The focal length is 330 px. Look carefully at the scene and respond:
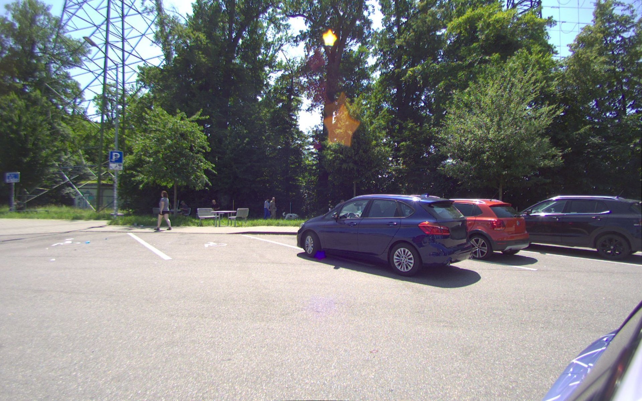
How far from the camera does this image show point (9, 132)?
26.1 metres

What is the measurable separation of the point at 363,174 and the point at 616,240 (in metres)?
11.4

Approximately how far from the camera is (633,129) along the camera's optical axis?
21.9 m

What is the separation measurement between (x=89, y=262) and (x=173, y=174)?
1045cm

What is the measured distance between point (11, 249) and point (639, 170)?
32.2 m

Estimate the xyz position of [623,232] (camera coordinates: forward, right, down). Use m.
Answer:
(8.50, 7.85, 0.88)

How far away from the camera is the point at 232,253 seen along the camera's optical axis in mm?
8710

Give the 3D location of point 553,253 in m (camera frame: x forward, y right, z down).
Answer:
(9.04, 6.46, 1.48)

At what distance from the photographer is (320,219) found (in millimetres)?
8229

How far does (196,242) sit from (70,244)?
3.68m

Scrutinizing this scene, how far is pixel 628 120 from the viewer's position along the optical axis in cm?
1941

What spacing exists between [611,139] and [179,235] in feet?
77.4

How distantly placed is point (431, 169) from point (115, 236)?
20.2 meters

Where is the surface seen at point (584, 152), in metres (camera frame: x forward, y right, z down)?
(20.14, 16.25, -2.59)

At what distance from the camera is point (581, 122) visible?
20.8m

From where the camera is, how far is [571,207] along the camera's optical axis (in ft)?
30.2

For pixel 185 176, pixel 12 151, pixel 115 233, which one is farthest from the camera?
pixel 12 151

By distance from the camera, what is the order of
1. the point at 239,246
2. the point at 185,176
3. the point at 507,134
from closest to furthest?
the point at 239,246, the point at 507,134, the point at 185,176

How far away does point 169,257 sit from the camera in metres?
8.07

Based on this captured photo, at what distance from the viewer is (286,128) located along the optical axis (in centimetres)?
2863

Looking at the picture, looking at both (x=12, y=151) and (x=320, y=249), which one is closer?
(x=320, y=249)

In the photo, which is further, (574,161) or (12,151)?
(12,151)

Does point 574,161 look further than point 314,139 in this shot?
No
